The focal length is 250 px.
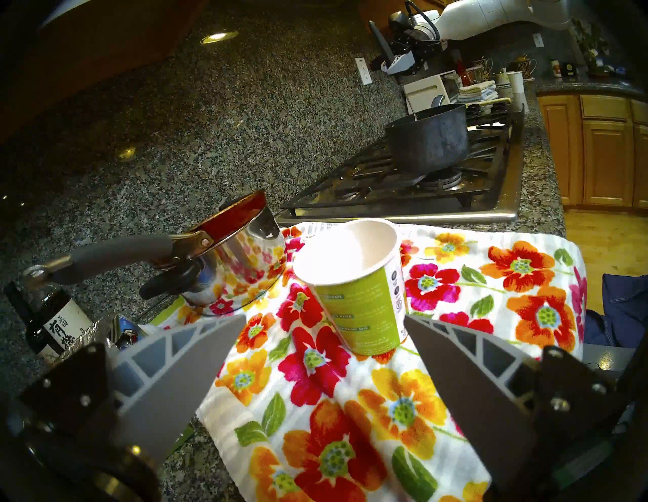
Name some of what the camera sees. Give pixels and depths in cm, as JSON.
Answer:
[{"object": "white paper cup", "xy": [354, 280], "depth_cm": 15.7}]

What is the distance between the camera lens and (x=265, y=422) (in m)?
0.19

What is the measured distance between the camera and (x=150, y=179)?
1.528 feet

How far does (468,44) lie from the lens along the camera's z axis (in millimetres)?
1540

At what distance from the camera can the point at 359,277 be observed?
0.15 meters

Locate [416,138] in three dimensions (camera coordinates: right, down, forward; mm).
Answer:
(157, -192, 398)

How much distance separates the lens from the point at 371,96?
99.2 centimetres

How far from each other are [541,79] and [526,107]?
3.978 feet

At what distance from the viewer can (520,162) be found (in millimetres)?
397

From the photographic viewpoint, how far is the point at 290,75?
27.25 inches

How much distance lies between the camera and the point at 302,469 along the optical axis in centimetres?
14.8

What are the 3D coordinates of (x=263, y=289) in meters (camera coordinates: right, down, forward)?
(-0.087, 0.055, 0.355)

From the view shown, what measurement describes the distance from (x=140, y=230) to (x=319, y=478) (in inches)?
20.69

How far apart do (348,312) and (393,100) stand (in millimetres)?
1262

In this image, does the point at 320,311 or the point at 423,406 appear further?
the point at 320,311

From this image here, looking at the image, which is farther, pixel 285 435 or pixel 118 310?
pixel 118 310

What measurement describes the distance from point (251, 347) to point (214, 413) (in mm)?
83

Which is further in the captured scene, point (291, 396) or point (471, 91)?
point (471, 91)
